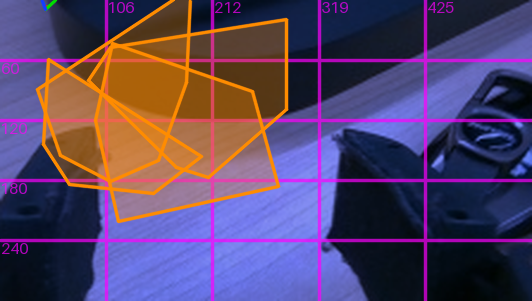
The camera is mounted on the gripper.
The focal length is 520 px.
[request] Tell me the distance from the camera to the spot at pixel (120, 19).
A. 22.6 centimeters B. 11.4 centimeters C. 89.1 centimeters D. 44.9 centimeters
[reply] A.
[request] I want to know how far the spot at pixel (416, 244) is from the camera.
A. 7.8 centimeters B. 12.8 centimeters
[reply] A.
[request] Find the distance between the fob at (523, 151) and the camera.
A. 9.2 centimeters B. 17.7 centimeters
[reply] B.
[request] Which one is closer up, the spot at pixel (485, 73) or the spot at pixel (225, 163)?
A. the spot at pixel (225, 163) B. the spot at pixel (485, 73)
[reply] A.
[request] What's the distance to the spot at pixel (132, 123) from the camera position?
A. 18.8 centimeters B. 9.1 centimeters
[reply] A.
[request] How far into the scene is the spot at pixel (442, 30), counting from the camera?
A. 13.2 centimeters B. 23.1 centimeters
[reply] B.
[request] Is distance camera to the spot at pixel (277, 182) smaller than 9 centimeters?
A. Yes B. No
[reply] B.
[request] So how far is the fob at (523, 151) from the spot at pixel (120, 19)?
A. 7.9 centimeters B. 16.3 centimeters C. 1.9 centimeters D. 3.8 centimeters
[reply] B.
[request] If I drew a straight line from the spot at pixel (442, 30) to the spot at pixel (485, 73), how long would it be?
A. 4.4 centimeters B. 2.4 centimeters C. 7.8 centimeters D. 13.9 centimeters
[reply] B.
